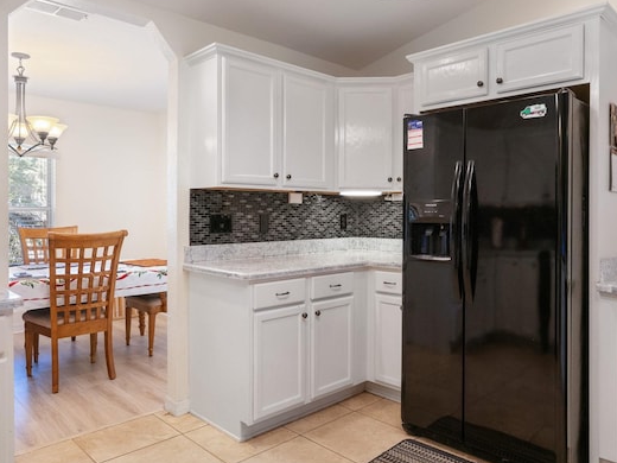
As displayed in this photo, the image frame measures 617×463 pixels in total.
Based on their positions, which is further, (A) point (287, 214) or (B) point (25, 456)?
(A) point (287, 214)

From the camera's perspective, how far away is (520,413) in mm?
2242

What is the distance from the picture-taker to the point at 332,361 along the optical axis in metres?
2.95

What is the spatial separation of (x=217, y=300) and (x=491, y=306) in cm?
145

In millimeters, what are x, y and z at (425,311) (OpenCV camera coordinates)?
(615, 422, 2543)

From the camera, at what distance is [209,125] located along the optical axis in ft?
9.14

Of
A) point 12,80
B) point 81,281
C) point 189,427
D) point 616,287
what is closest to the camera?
point 616,287

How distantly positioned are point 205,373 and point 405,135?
1768mm

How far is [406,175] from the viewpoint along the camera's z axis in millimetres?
2598

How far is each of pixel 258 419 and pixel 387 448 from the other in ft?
2.27

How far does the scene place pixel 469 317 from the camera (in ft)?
7.81

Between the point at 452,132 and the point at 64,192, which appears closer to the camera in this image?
the point at 452,132

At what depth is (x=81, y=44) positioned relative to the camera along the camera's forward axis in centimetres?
366

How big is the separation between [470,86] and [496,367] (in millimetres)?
1461

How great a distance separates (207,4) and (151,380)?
2585 millimetres

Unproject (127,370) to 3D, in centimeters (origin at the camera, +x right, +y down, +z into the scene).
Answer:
(-140, 108, 372)

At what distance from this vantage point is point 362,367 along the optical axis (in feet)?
10.4

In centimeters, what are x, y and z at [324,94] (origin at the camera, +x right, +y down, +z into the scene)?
(11, -94, 331)

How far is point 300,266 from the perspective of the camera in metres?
2.81

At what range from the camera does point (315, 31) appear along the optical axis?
10.9 ft

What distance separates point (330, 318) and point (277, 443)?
75 centimetres

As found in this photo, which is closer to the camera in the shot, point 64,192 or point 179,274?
point 179,274

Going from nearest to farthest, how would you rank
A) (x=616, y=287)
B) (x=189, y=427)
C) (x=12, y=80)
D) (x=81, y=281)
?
(x=616, y=287) < (x=189, y=427) < (x=81, y=281) < (x=12, y=80)
